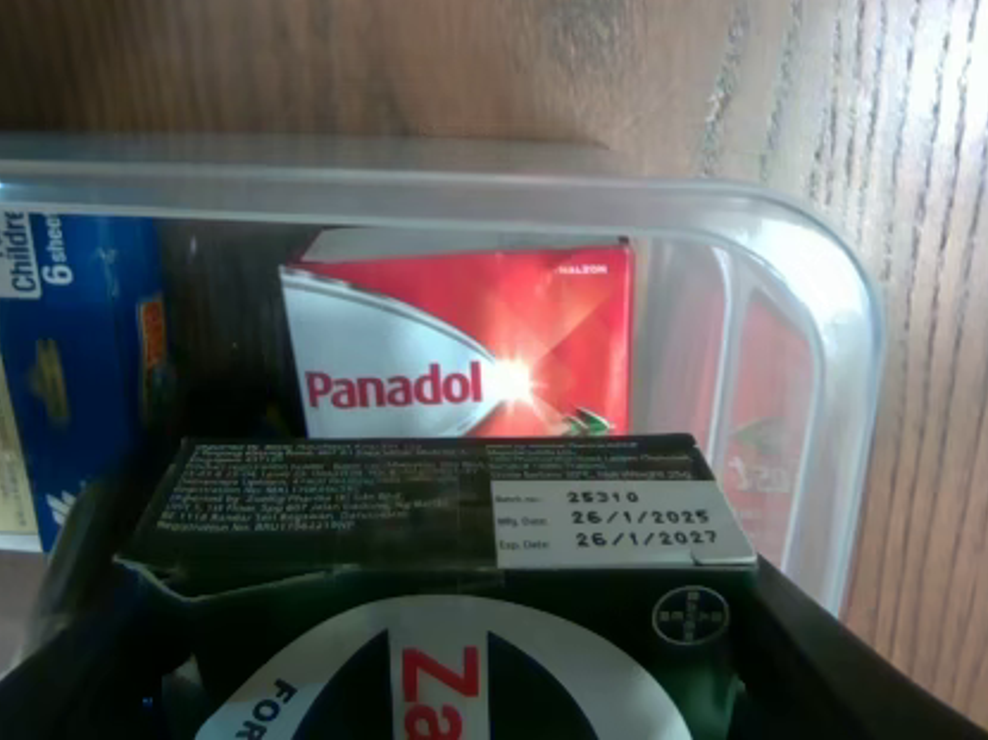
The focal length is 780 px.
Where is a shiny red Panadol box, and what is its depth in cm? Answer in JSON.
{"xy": [458, 327], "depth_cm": 15.9}
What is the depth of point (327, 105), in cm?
18.1
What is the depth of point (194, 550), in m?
0.073
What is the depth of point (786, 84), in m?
0.167
